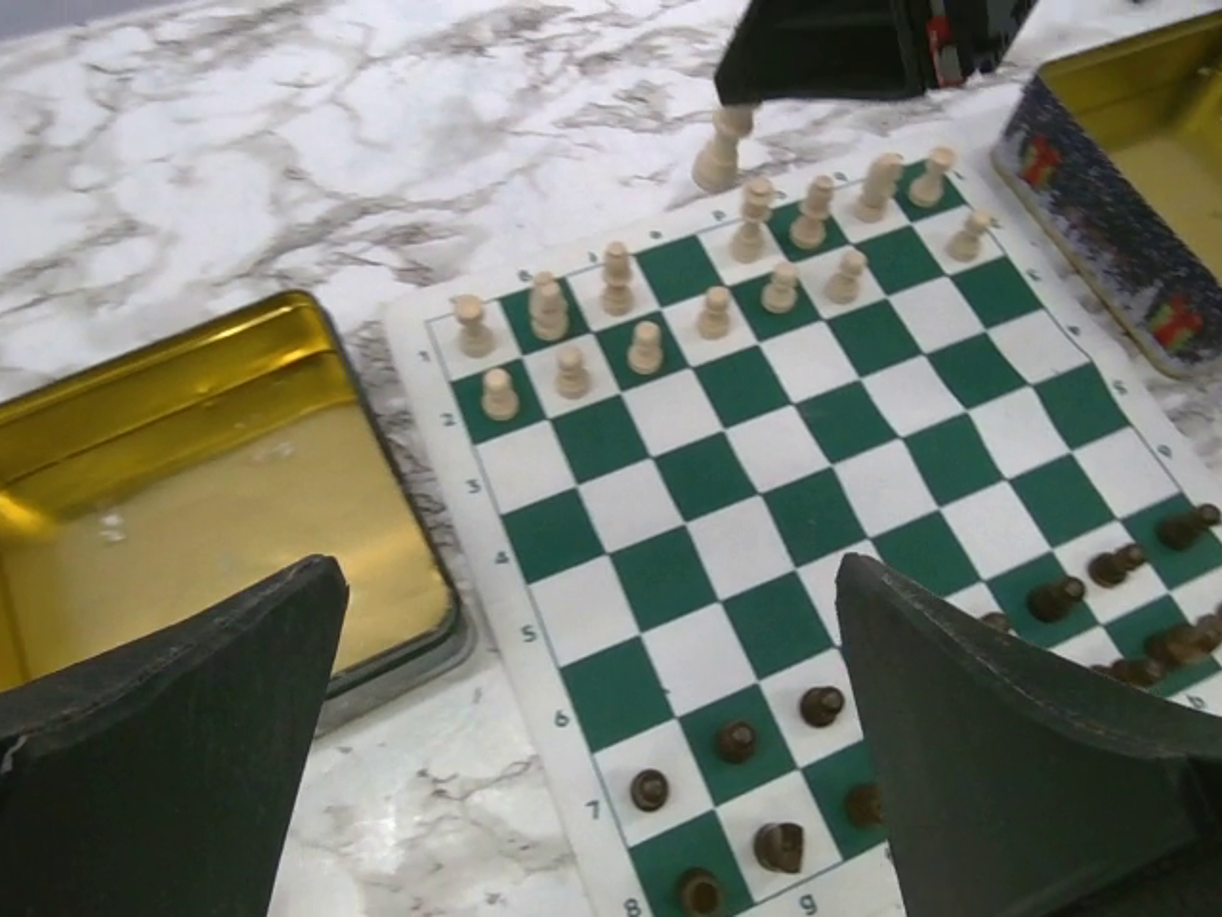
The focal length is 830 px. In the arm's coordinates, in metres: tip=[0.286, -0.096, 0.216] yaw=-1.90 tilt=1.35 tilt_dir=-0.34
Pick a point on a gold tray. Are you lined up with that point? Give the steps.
Gold tray: pixel (151, 482)
Where the gripper would land if lowered straight down: (598, 749)
Error right in the picture ≈ -0.203 m
Error up in the picture ≈ 0.115 m
Picture right, in the arm's axes = (cos(yaw), sin(yaw)) = (cos(-1.90), sin(-1.90)) = (-0.323, -0.946)
Picture up, in the arm's axes = (-sin(yaw), cos(yaw)) = (0.946, -0.323)
Move = error right * picture right + error up * picture up = -0.203 * (-0.323, -0.946) + 0.115 * (0.946, -0.323) = (0.174, 0.155) m
New position = tip + move = (0.286, -0.096) + (0.174, 0.155) = (0.460, 0.059) m
Length of the move = sqrt(0.174^2 + 0.155^2) = 0.233 m
Lined up (within 0.02 m)? 0.233 >= 0.02, so no
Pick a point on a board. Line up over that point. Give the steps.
Board: pixel (921, 425)
Where the gripper would land if lowered straight down: (598, 749)
Error right in the picture ≈ 0.152 m
Error up in the picture ≈ 0.144 m
Picture right, in the arm's axes = (cos(yaw), sin(yaw)) = (cos(-1.90), sin(-1.90)) = (-0.323, -0.946)
Picture up, in the arm's axes = (-sin(yaw), cos(yaw)) = (0.946, -0.323)
Move = error right * picture right + error up * picture up = 0.152 * (-0.323, -0.946) + 0.144 * (0.946, -0.323) = (0.087, -0.190) m
New position = tip + move = (0.286, -0.096) + (0.087, -0.190) = (0.373, -0.286) m
Length of the move = sqrt(0.087^2 + (-0.190)^2) = 0.209 m
Already lined up (within 0.02 m)? 0.209 >= 0.02, so no
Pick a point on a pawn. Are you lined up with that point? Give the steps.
Pawn: pixel (842, 287)
Where the gripper would land if lowered straight down: (598, 749)
Error right in the picture ≈ 0.121 m
Error up in the picture ≈ 0.218 m
Picture right, in the arm's axes = (cos(yaw), sin(yaw)) = (cos(-1.90), sin(-1.90)) = (-0.323, -0.946)
Picture up, in the arm's axes = (-sin(yaw), cos(yaw)) = (0.946, -0.323)
Move = error right * picture right + error up * picture up = 0.121 * (-0.323, -0.946) + 0.218 * (0.946, -0.323) = (0.167, -0.185) m
New position = tip + move = (0.286, -0.096) + (0.167, -0.185) = (0.453, -0.281) m
Length of the move = sqrt(0.167^2 + (-0.185)^2) = 0.249 m
Lined up (within 0.02 m)? 0.249 >= 0.02, so no
